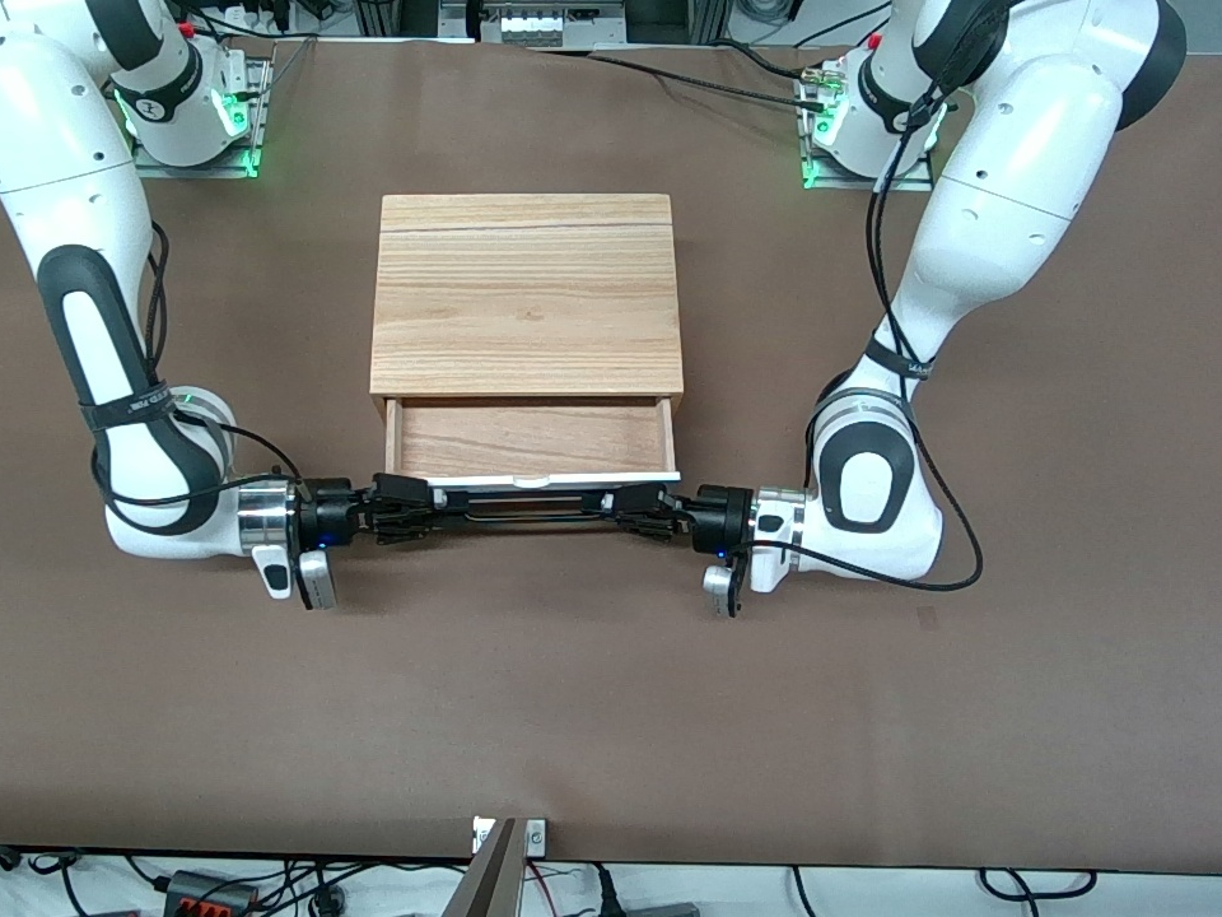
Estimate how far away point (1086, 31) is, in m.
0.667
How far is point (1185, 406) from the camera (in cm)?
114.1
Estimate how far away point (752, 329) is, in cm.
117.7
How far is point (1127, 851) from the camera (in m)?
0.960
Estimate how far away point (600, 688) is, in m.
1.022
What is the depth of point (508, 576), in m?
1.067
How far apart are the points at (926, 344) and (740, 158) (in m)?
0.568
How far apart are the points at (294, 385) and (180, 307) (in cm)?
21.5
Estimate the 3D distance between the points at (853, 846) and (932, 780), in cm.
12.4
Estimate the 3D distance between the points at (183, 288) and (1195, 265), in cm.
147.1
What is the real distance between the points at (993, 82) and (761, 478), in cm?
54.8
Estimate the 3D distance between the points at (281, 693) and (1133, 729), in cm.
103.4
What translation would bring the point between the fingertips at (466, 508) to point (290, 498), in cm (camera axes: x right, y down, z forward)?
-17.9, -1.4, -5.7
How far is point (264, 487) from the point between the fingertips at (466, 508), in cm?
21.6
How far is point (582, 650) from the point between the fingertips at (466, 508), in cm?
25.4
